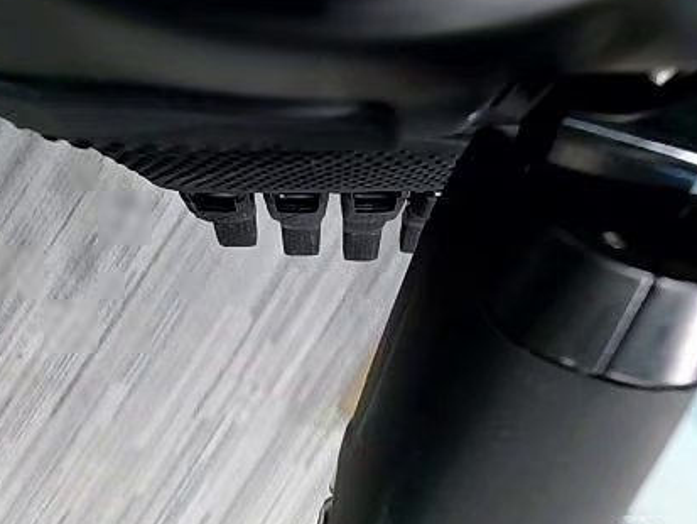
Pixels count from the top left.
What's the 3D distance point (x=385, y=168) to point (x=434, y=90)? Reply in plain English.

Roughly 3.8cm.

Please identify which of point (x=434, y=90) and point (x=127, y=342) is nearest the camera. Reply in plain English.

Point (x=434, y=90), I think.

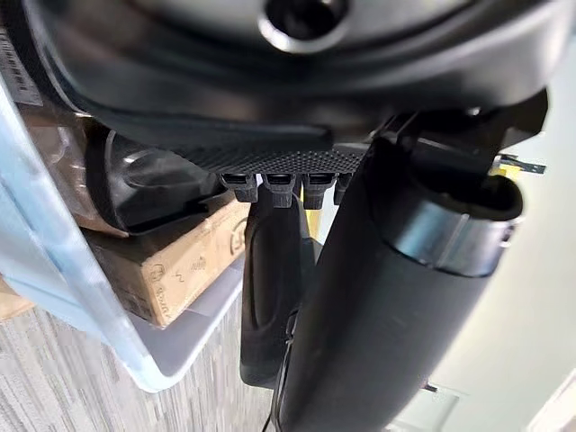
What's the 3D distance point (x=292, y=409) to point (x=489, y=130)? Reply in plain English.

Roughly 10.1cm.

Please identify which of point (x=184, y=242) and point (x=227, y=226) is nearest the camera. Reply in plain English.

Point (x=184, y=242), I think.

